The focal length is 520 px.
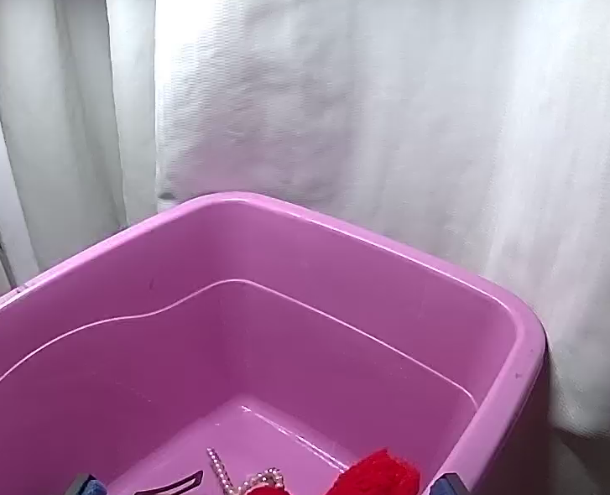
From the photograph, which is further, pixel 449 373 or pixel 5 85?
pixel 5 85

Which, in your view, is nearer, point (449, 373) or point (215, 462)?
point (449, 373)

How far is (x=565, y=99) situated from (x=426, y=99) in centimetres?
11.1

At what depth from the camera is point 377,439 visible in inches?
13.75

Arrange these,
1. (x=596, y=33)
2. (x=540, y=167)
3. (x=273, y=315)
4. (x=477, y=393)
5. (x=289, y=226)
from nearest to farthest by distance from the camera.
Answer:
1. (x=596, y=33)
2. (x=540, y=167)
3. (x=477, y=393)
4. (x=289, y=226)
5. (x=273, y=315)

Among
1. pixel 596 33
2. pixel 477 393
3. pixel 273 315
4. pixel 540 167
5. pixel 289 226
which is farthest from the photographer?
pixel 273 315

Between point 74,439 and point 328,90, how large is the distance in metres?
0.285

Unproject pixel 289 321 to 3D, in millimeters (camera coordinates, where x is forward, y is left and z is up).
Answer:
(370, 11, -53)

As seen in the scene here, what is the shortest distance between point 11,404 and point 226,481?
0.549ft

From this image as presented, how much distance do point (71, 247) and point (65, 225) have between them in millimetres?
28

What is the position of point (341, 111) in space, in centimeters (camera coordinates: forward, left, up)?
(32.8, -2.4, 8.9)

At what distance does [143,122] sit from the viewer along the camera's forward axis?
0.434 meters

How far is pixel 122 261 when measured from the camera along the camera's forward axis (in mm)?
316

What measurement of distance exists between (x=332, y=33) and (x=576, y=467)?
0.920 feet

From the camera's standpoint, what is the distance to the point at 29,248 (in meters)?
0.450

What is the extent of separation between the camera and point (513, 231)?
0.270 metres

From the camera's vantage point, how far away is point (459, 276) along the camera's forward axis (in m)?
0.280

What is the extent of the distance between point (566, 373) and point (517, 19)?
7.39 inches

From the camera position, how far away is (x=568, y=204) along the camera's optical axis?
8.36 inches

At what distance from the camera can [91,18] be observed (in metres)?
0.449

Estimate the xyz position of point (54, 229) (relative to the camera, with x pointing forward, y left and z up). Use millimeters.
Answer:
(481, 250, 27)

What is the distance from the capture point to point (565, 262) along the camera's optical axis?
0.714 ft

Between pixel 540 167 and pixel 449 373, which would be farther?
pixel 449 373
